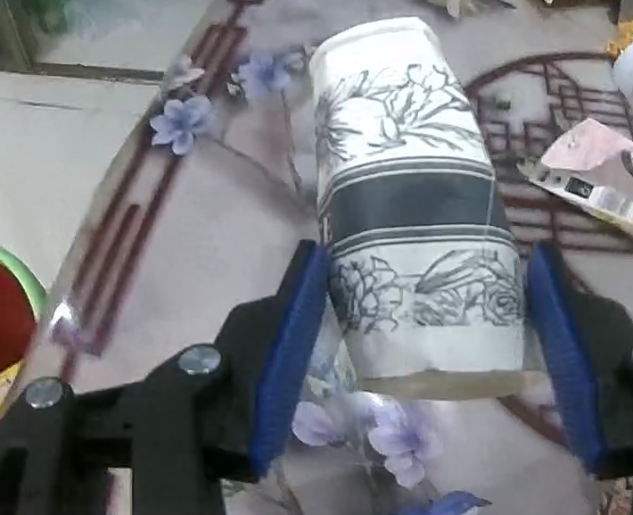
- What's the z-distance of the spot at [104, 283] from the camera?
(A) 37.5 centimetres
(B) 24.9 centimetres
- A
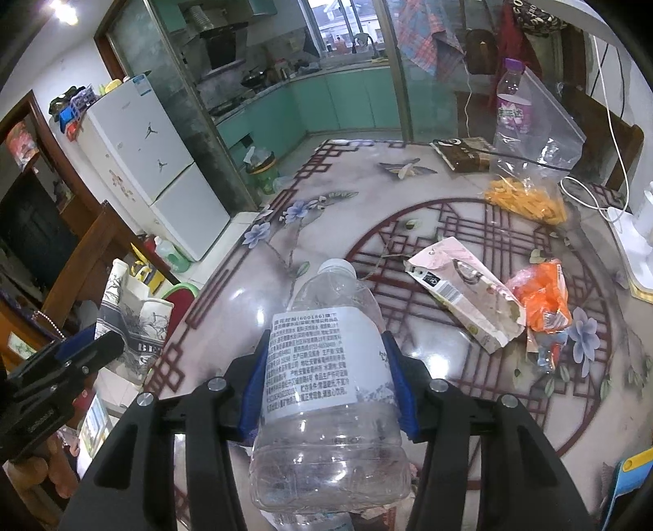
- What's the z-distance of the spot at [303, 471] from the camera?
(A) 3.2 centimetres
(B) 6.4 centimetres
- B
